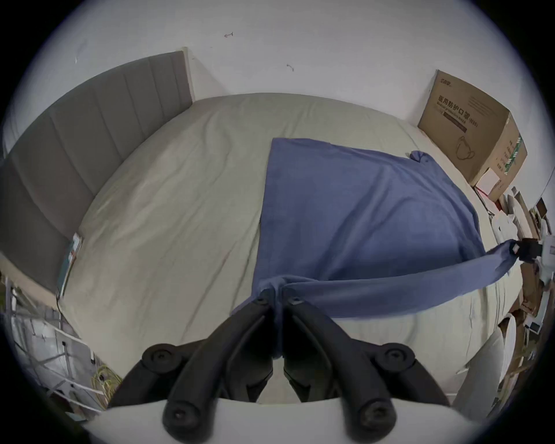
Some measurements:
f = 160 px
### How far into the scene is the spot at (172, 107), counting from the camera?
Approx. 57.2 cm

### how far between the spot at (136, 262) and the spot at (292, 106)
Approx. 73.2 cm

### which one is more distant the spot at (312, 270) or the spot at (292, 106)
The spot at (292, 106)

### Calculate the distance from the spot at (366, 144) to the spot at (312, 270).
Approx. 42.3 cm

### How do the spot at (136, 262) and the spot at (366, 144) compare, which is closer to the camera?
The spot at (136, 262)

